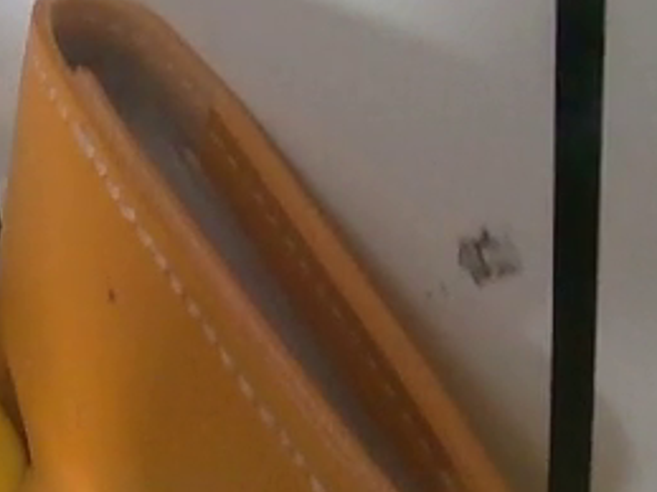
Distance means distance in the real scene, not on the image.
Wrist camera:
Please compute the straight-line distance between the point at (x=227, y=407) and the point at (x=102, y=237). Round it.
Answer:
0.02 m
Estimate how far from the lens the card holder at (x=181, y=376) is.
a. 0.09 m b. 0.39 m c. 0.82 m d. 0.19 m
Answer:
a
Estimate, in the real 3D scene, the distance from the point at (x=336, y=125) to the card holder at (x=181, y=376). Round it.
Answer:
0.03 m
Give an estimate of the distance between the point at (x=539, y=417) and the point at (x=292, y=77).
a. 0.01 m b. 0.04 m c. 0.07 m d. 0.02 m
Answer:
b
Quick one: depth of the point at (x=539, y=417)?
a. 0.09 m b. 0.06 m
Answer:
a
The point at (x=102, y=237) is how far from the camera?
a. 0.10 m b. 0.17 m
Answer:
a
Between the point at (x=407, y=62) and the point at (x=460, y=272), how far is it? Round it.
Answer:
0.02 m
Is the point at (x=460, y=272) less than 0.053 m from the camera?
a. No b. Yes
Answer:
a
